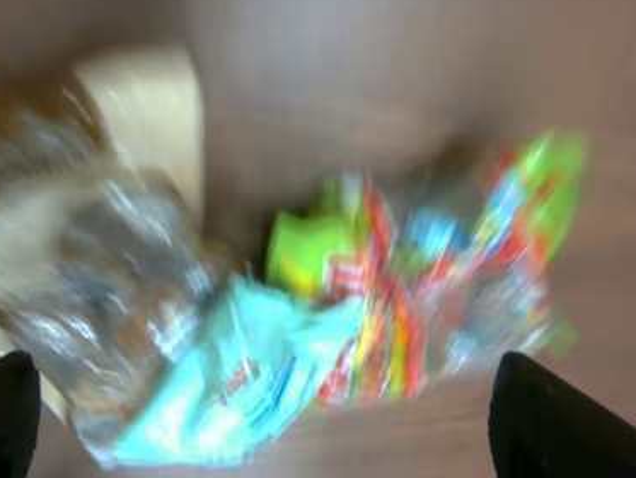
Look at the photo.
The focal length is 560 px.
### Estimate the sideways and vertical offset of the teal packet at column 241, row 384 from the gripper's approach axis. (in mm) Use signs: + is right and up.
[-6, -118]

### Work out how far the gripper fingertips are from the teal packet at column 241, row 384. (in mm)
166

